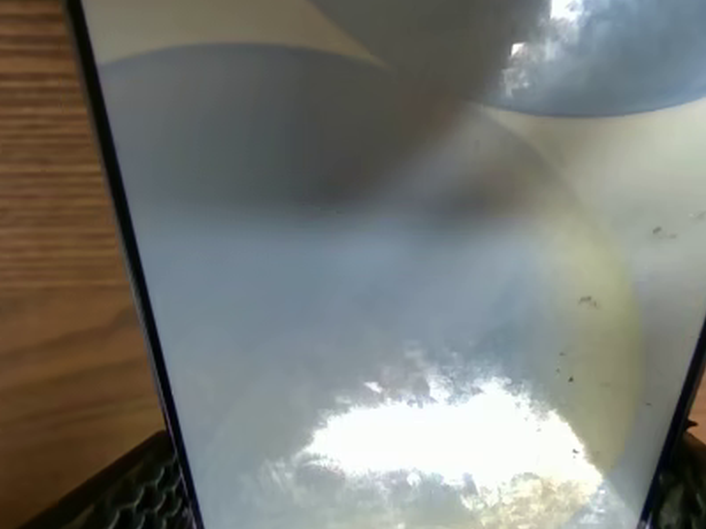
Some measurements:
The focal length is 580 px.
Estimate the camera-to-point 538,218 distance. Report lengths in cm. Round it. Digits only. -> 7
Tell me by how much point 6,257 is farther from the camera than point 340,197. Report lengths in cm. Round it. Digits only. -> 8
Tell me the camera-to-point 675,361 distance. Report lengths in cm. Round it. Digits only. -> 8
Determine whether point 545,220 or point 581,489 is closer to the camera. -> point 545,220
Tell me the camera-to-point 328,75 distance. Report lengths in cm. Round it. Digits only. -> 6
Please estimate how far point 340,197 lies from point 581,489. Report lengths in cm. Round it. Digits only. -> 6
